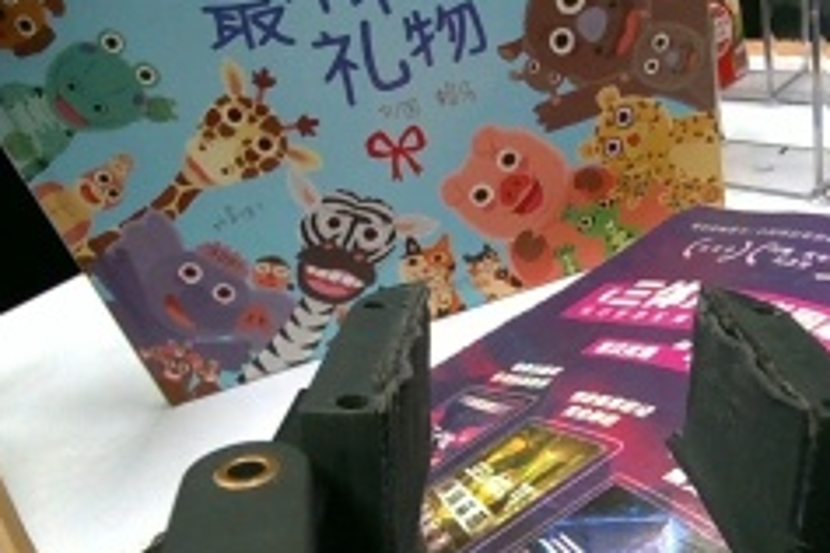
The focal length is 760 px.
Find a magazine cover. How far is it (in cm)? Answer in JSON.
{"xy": [323, 99], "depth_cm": 28.8}
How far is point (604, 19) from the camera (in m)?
0.296
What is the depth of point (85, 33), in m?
0.261
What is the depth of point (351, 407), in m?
0.077
